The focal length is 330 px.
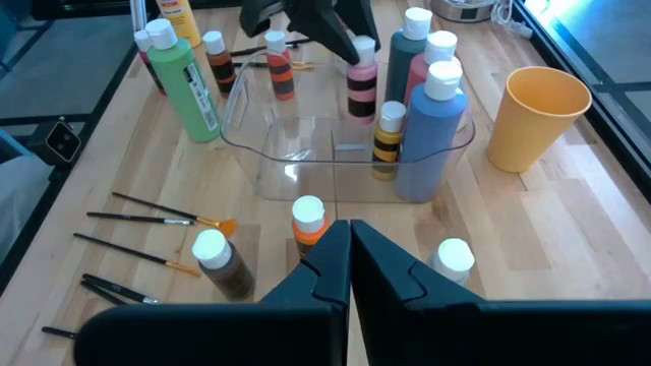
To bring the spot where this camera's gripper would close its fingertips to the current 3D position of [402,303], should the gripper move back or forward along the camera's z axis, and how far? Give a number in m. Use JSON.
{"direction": "back", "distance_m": 0.049}

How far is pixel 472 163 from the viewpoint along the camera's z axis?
0.42 metres

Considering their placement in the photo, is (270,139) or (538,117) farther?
(270,139)

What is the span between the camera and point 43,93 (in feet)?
6.53

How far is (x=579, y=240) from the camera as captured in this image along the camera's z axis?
351 millimetres

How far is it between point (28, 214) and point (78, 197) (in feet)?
0.21

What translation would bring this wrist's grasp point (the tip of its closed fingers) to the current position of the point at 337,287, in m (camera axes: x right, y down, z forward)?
(-0.008, 0.002, -0.046)

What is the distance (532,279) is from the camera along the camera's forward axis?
33.0 centimetres

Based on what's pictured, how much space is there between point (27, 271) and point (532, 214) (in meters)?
0.57

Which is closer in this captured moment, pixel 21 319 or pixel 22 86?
pixel 21 319

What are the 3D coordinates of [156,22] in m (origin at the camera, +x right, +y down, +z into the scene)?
(-0.186, -0.174, 0.360)

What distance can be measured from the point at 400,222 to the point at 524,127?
0.17 meters

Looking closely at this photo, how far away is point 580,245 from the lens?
34.8cm

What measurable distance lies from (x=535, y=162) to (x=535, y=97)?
0.286 ft

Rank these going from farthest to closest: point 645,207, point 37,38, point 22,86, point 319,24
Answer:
point 37,38
point 22,86
point 645,207
point 319,24

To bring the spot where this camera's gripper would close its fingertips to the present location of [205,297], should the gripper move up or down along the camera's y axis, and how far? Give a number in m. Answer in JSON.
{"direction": "down", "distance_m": 0.103}

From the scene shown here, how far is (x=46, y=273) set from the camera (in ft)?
1.19

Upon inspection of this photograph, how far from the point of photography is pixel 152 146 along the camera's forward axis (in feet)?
1.55

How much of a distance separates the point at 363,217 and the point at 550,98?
0.25 m

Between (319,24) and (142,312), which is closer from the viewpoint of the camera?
(142,312)

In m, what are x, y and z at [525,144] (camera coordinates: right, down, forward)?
(0.224, -0.039, 0.365)

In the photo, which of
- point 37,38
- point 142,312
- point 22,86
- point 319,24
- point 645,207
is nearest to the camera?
point 142,312

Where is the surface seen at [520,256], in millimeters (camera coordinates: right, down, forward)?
(207, 81, 345)

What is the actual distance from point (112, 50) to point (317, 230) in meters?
2.60

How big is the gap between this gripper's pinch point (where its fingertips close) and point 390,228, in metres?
0.28

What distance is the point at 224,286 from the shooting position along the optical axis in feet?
0.96

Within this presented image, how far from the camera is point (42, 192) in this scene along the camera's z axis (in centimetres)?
43.5
